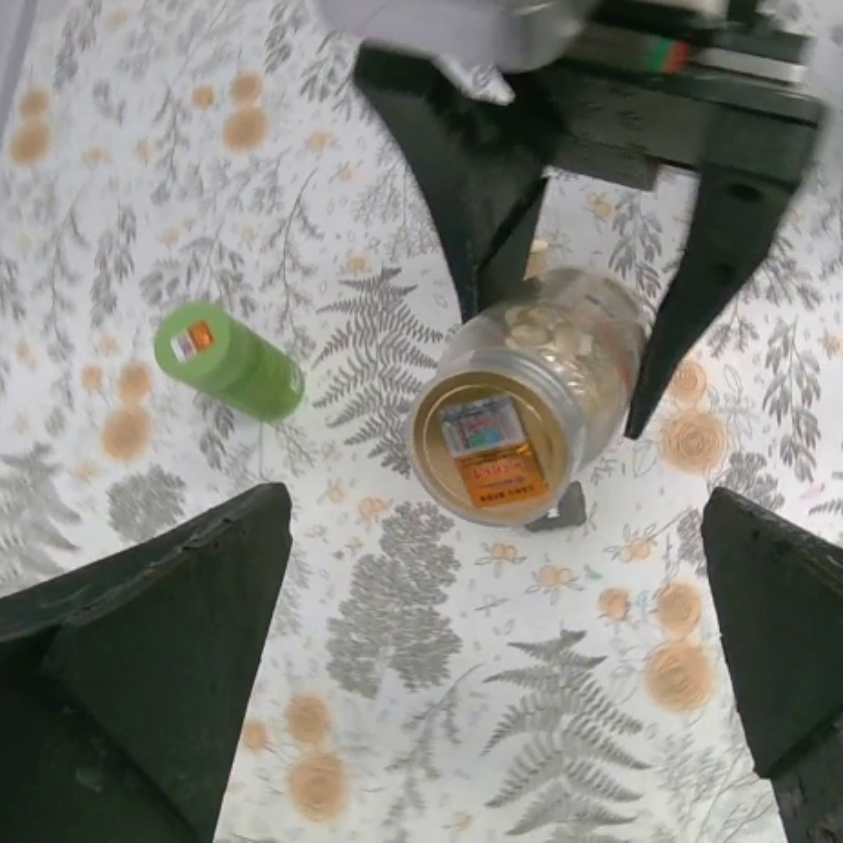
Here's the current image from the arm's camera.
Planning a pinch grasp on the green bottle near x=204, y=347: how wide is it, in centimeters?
approx. 5 cm
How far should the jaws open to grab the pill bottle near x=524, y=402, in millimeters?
approx. 48 mm
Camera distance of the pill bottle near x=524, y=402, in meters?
approx. 0.15 m
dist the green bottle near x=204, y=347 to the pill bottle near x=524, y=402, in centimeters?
approx. 32 cm
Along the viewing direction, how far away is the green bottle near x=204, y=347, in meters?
approx. 0.41 m
